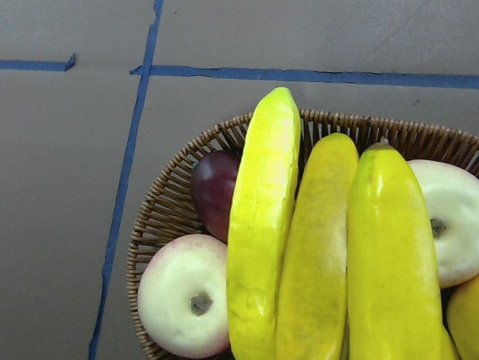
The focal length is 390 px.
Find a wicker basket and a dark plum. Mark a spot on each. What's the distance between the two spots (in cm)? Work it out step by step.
Wicker basket: pixel (167, 216), depth ~ 31.5 cm
Dark plum: pixel (214, 173), depth ~ 27.4 cm
Gap in the image plane ~ 5.4 cm
Depth gap = 31.5 - 27.4 = 4.1 cm
Total distance = sqrt(gap in the image plane**2 + depth gap**2) = sqrt(5.4**2 + 4.1**2) = 6.8 cm
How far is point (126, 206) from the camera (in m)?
0.359
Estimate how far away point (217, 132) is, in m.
0.294
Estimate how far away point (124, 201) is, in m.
0.360
